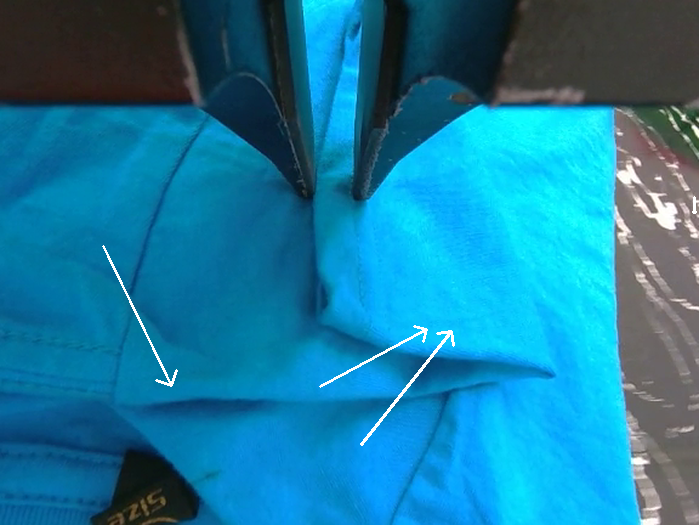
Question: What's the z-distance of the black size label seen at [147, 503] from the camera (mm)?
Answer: It's about 97 mm away.

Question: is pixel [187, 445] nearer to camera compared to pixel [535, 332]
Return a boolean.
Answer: true

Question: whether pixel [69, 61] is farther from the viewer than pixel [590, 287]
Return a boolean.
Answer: false

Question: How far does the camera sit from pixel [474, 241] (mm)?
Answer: Roughly 161 mm from the viewpoint.

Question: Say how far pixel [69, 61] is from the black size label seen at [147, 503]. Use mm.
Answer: Approximately 94 mm.

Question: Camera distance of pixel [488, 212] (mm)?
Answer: Close to 167 mm.

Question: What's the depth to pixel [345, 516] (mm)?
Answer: The depth is 114 mm.

